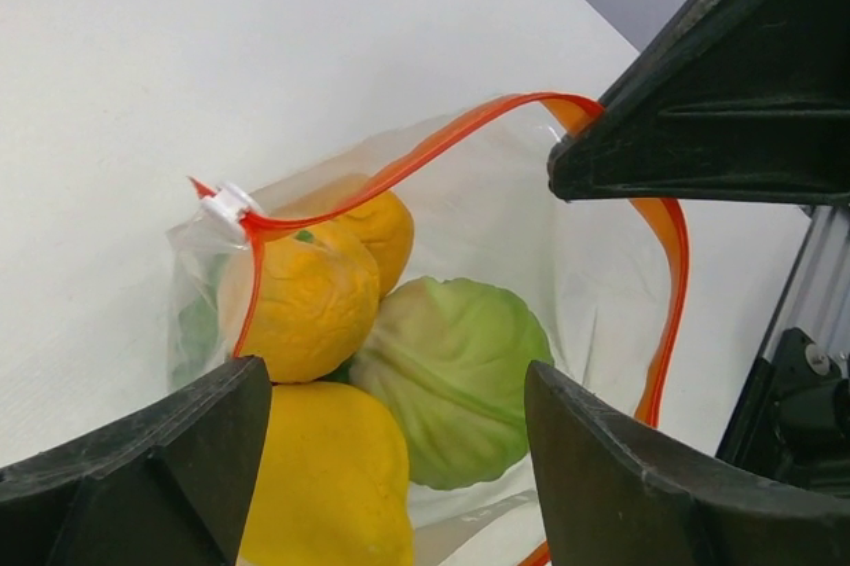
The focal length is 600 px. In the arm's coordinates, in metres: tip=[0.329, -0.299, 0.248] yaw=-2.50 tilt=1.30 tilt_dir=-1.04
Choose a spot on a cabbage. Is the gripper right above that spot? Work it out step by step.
Cabbage: pixel (454, 344)
Going straight down, the gripper lands at: (328, 421)
Gap right in the image ≈ 0.055 m
Gap up in the image ≈ 0.040 m
Image right, in the arm's axes = (cos(yaw), sin(yaw)) = (cos(-2.50), sin(-2.50)) = (-0.801, -0.598)
Image up, in the arm's axes = (-sin(yaw), cos(yaw)) = (0.598, -0.801)
Move = gap right × image right + gap up × image up = 0.055 × (-0.801, -0.598) + 0.040 × (0.598, -0.801) = (-0.020, -0.065) m
New position = tip + move = (0.329, -0.299) + (-0.020, -0.065) = (0.309, -0.364) m
Distance to move = √((-0.020)² + (-0.065)²) = 0.068 m
Lined up (within 0.02 m)? 0.068 ≥ 0.02, so no
